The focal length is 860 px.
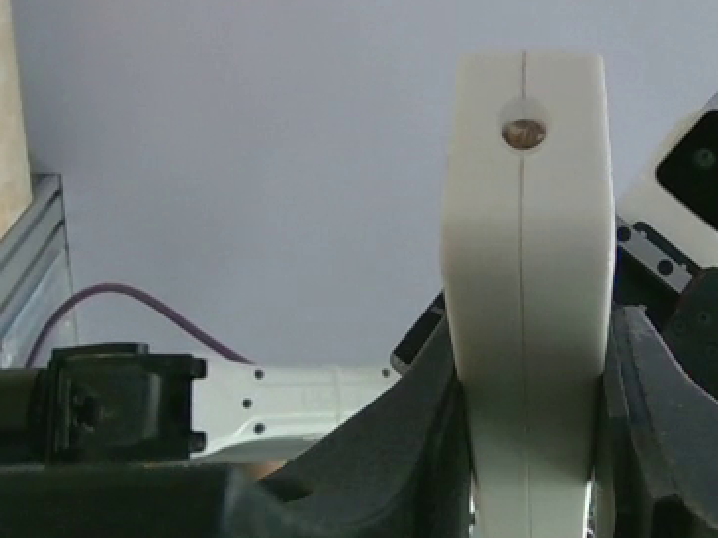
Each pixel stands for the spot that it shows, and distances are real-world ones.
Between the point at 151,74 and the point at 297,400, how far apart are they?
1.179ft

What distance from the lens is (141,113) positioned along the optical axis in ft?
2.702

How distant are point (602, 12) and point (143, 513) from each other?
0.829 meters

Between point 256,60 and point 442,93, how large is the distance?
17.2 cm

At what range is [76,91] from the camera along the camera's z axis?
0.813 meters

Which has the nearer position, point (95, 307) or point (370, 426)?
point (370, 426)

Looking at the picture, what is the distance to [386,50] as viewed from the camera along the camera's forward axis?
0.800 metres

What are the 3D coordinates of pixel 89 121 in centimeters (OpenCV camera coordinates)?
(-23.5, -13.4, 82.6)

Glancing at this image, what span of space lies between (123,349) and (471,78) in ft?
1.653

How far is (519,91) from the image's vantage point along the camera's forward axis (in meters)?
0.102

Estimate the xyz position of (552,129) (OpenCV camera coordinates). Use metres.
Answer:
(0.023, -0.016, 0.098)

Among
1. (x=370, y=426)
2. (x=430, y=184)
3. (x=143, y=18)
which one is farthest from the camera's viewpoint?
(x=430, y=184)

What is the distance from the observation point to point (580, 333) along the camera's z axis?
0.102 metres

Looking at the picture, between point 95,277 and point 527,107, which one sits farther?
point 95,277

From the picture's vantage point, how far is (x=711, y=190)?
1.012 feet

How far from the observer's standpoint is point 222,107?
823 mm

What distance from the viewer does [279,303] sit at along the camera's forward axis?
3.003 ft
